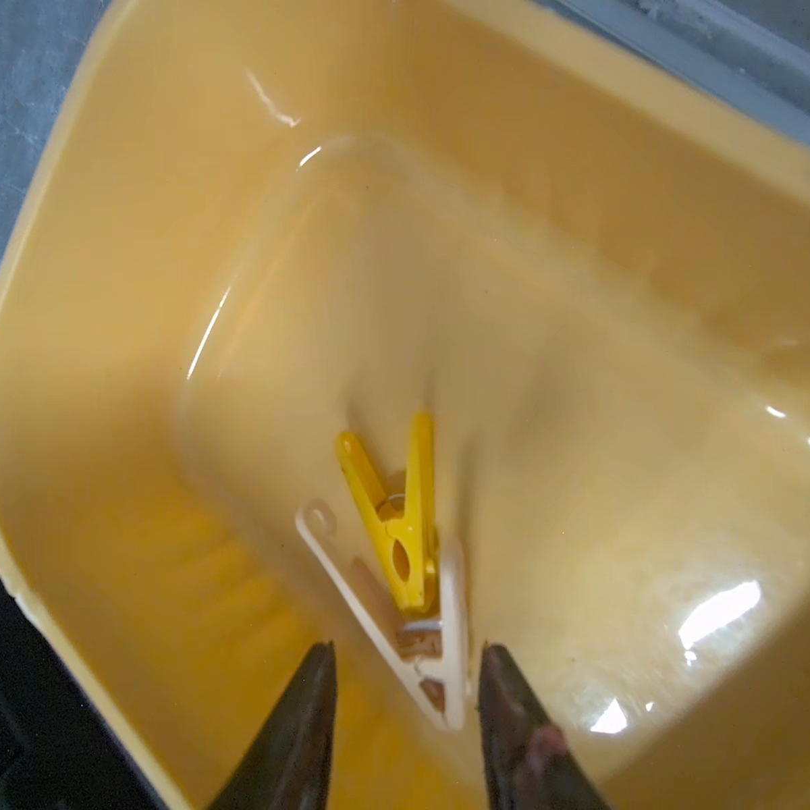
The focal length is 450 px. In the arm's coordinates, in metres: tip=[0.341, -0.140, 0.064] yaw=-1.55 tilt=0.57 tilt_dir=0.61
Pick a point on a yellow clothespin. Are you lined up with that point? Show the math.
Yellow clothespin: pixel (402, 524)
Spot straight below the gripper: (467, 583)
Error right in the picture ≈ -0.019 m
Error up in the picture ≈ 0.016 m
Picture right, in the arm's axes = (cos(yaw), sin(yaw)) = (cos(-1.55), sin(-1.55)) = (0.021, -1.000)
Picture up, in the arm's axes = (-sin(yaw), cos(yaw)) = (1.000, 0.021)
Move = error right × picture right + error up × picture up = -0.019 × (0.021, -1.000) + 0.016 × (1.000, 0.021) = (0.016, 0.019) m
New position = tip + move = (0.341, -0.140) + (0.016, 0.019) = (0.357, -0.121) m
Distance to move = √(0.016² + 0.019²) = 0.025 m
Lined up (within 0.02 m)? 0.025 ≥ 0.02, so no
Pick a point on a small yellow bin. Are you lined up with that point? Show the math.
Small yellow bin: pixel (366, 212)
Spot straight below the gripper: (467, 583)
Error right in the picture ≈ -0.035 m
Error up in the picture ≈ 0.110 m
Picture right, in the arm's axes = (cos(yaw), sin(yaw)) = (cos(-1.55), sin(-1.55)) = (0.021, -1.000)
Picture up, in the arm's axes = (-sin(yaw), cos(yaw)) = (1.000, 0.021)
Move = error right × picture right + error up × picture up = -0.035 × (0.021, -1.000) + 0.110 × (1.000, 0.021) = (0.109, 0.037) m
New position = tip + move = (0.341, -0.140) + (0.109, 0.037) = (0.450, -0.103) m
Distance to move = √(0.109² + 0.037²) = 0.115 m
Lined up (within 0.02 m)? 0.115 ≥ 0.02, so no
